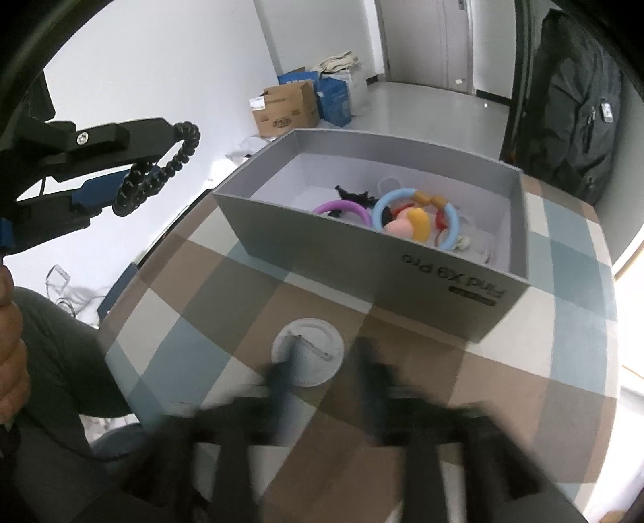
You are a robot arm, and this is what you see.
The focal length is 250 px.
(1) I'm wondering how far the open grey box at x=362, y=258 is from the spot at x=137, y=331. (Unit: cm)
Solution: 19.7 centimetres
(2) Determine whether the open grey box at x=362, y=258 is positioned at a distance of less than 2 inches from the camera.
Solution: no
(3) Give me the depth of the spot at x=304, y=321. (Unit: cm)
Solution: 14.3 centimetres
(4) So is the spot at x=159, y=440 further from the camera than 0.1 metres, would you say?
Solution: no
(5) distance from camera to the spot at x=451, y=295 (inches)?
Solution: 4.1 inches
